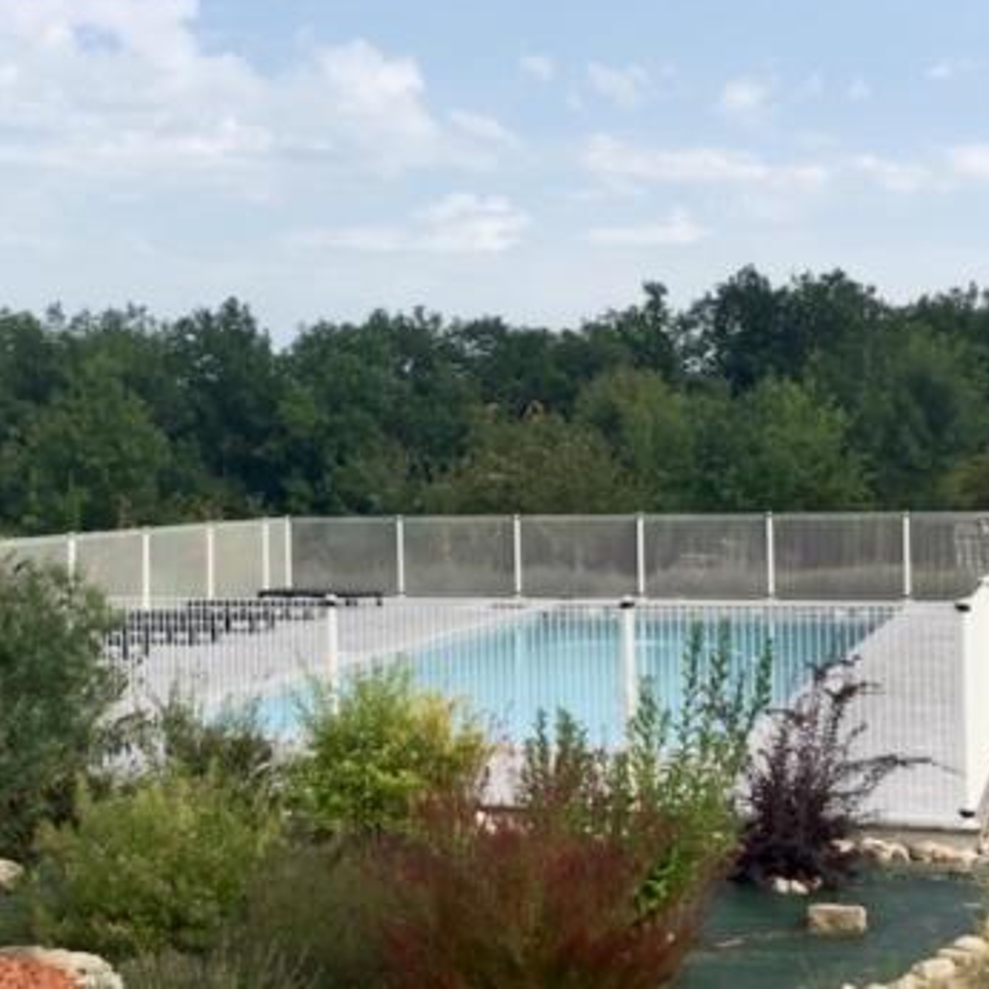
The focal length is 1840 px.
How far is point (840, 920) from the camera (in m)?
8.37
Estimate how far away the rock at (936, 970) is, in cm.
741.8
